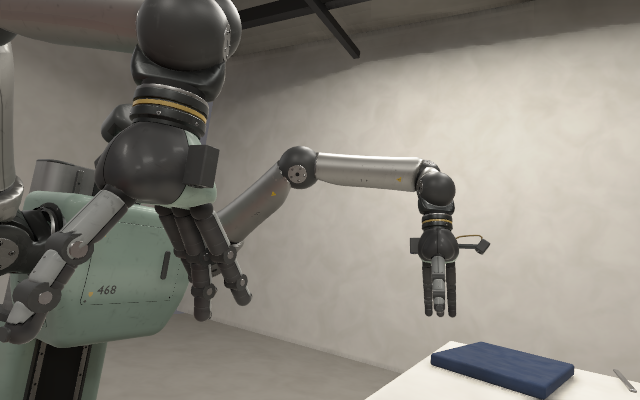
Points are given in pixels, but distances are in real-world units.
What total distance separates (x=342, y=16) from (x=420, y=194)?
452.3 cm

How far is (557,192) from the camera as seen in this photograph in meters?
3.607

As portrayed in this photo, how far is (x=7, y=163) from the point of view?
53.9 cm

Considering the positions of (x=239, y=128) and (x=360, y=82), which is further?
(x=239, y=128)

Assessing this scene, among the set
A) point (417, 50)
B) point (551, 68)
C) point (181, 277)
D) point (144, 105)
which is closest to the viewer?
point (144, 105)

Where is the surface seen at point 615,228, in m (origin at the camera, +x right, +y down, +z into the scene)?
(2.566, 0.248, 3.346)

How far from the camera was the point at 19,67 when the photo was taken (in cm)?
472.4

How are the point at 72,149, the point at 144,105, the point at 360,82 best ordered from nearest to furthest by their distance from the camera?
the point at 144,105, the point at 360,82, the point at 72,149

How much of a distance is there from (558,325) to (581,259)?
621mm

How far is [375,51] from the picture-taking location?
4848 millimetres

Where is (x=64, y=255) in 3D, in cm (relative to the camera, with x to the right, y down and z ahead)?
(-16.4, 3.6, 24.8)

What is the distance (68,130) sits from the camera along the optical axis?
5.241 meters

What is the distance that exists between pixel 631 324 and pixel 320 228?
3.097 meters

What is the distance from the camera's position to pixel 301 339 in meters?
4.632

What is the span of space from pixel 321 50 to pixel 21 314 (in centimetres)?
546.6

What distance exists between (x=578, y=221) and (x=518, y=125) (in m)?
1.077

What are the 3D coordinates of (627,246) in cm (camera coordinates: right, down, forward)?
(262.1, 39.6, 328.4)

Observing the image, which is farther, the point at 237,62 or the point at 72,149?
the point at 237,62

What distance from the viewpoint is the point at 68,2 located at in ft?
1.252

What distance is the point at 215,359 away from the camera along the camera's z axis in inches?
143.95

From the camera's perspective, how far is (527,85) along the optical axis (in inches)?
153.65

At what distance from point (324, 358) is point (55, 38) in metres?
4.234

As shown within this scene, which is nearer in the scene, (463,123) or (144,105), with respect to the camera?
(144,105)
